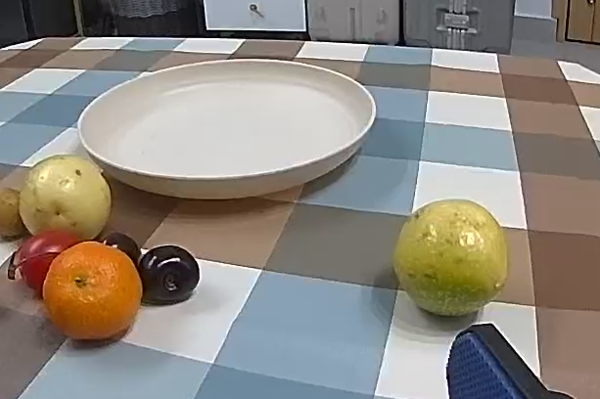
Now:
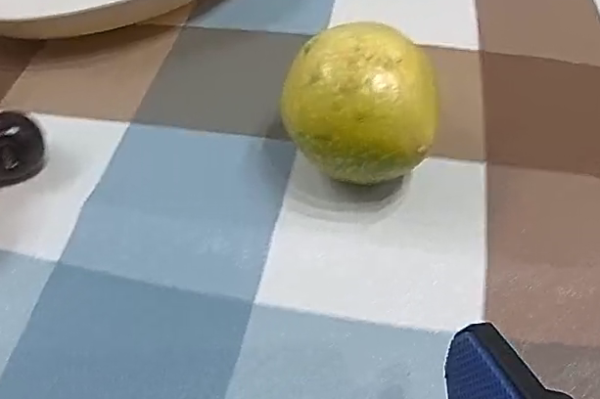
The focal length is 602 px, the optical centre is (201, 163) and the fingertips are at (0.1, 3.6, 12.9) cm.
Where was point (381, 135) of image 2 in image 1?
[472, 274]
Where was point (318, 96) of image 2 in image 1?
[427, 247]
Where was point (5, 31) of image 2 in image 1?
[146, 186]
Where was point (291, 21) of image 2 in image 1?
[383, 204]
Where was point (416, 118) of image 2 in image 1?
[495, 264]
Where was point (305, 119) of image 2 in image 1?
[416, 264]
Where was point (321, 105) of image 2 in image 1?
[429, 253]
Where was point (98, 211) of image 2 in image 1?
[243, 330]
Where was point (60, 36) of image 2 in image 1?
[193, 197]
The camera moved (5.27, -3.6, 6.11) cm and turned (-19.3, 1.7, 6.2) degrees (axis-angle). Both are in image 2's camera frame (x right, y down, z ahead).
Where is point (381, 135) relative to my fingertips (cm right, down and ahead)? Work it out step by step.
In image 1: (472, 274)
Lens distortion: too large to triangulate
Estimated depth ≈ 17.5 cm
Right of the camera ≈ 5.4 cm
Down from the camera ≈ -0.9 cm
Offset = (right, down, depth) - fingertips = (5.4, -0.9, 17.5) - (0.1, 3.6, 12.9) = (5.3, -4.5, 4.6) cm
Is that point where the fingertips would close? no
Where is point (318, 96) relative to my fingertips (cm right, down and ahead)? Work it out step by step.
In image 1: (427, 247)
Lens distortion: too large to triangulate
Estimated depth ≈ 18.2 cm
Right of the camera = (x - centre x) · depth / focal length = (318 - 201) · 18.2 / 602 = 3.5 cm
Down from the camera = (y - centre y) · depth / focal length = (96 - 163) · 18.2 / 602 = -2.0 cm
Offset = (right, down, depth) - fingertips = (3.5, -2.0, 18.2) - (0.1, 3.6, 12.9) = (3.4, -5.6, 5.3) cm
Is that point where the fingertips would close? no
